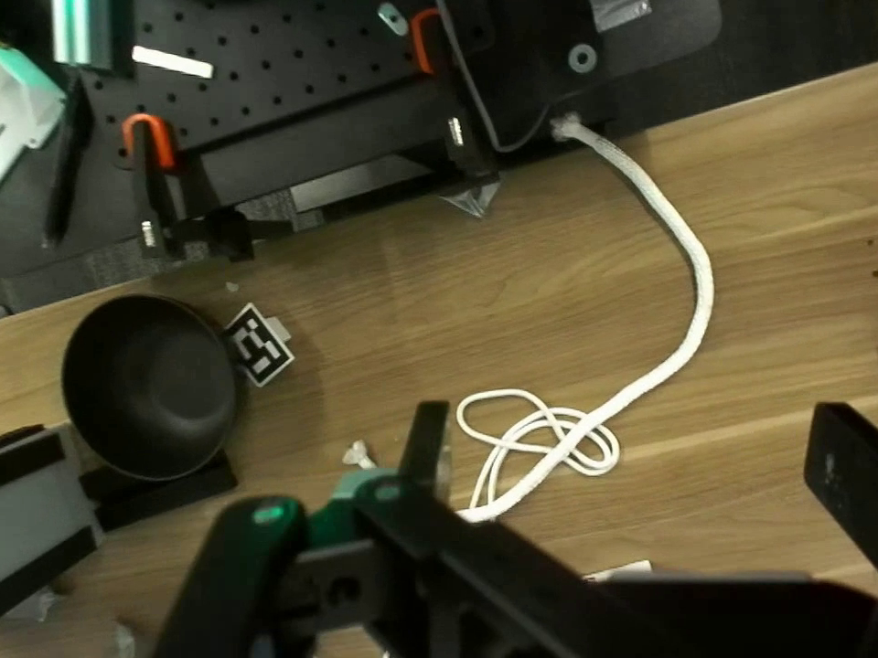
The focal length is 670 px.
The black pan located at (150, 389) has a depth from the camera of 66.6cm.
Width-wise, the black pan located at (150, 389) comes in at 17.0cm.
